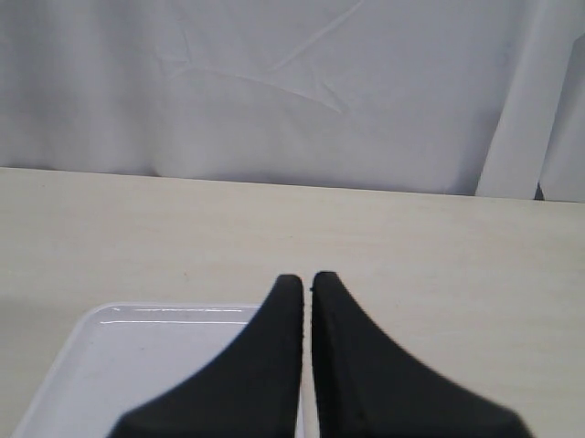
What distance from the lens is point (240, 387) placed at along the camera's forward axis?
0.064m

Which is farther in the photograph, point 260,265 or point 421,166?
point 421,166

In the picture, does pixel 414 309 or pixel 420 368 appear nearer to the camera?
pixel 420 368

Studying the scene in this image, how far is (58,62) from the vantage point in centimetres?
62.4

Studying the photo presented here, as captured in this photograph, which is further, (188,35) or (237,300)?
(188,35)

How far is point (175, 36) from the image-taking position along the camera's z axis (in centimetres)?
59.8

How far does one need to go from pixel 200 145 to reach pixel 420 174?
0.336 m

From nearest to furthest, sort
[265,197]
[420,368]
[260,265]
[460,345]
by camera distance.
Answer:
[420,368]
[460,345]
[260,265]
[265,197]

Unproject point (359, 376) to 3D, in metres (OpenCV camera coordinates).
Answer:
(0.010, 0.027, 0.068)

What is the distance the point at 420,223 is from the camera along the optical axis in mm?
610

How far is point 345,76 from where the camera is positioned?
613 mm

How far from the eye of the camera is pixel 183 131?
66.9cm

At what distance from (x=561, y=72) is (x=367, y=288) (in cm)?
38.3

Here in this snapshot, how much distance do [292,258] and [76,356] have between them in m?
0.239

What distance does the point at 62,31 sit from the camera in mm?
602

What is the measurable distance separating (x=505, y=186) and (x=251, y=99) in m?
0.395

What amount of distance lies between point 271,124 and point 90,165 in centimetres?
29.5

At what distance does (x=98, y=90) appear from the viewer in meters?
0.642

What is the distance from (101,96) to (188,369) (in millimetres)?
434

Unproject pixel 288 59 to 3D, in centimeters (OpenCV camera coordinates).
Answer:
(-0.4, -18.6, 60.6)

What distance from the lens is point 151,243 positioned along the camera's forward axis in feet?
1.781

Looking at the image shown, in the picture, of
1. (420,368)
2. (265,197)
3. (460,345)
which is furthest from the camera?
(265,197)

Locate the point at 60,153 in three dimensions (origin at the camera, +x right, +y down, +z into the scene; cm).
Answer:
(-35.5, -6.8, 70.0)
